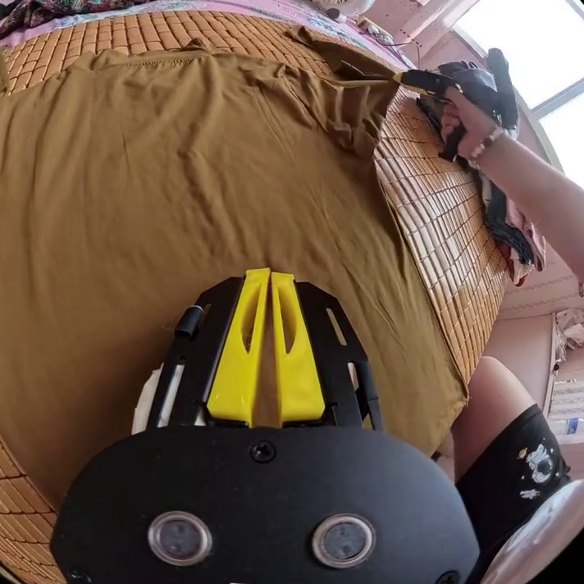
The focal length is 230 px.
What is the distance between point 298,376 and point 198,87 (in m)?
0.276

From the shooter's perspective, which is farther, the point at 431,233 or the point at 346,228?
the point at 431,233

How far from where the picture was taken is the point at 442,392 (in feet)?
0.850

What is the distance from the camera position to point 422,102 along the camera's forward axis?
43.6 centimetres

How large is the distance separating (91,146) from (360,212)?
0.265 m

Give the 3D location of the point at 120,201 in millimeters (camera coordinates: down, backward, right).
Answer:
(-63, -127, -121)

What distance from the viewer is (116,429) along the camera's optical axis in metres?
0.105

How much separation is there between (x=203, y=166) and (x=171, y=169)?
0.088 ft

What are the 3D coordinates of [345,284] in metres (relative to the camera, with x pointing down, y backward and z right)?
(-0.007, -0.205, 0.048)

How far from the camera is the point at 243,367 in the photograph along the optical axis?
7.5 centimetres

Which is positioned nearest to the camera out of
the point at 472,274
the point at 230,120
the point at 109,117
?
the point at 109,117

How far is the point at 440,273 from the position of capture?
0.966 feet

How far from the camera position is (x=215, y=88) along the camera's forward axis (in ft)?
0.583

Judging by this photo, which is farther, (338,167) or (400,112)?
(400,112)

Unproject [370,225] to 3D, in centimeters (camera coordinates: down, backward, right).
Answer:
(-7.1, -23.8, 8.6)

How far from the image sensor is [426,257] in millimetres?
282

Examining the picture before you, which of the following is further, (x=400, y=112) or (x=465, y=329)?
(x=400, y=112)

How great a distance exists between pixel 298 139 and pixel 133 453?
10.80 inches

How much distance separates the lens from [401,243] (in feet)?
0.844

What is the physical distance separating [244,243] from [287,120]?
16.4 centimetres

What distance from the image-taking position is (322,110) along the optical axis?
0.805 ft

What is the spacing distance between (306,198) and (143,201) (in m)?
0.141

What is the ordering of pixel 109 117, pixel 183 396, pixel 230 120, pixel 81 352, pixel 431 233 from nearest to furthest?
1. pixel 183 396
2. pixel 81 352
3. pixel 109 117
4. pixel 230 120
5. pixel 431 233
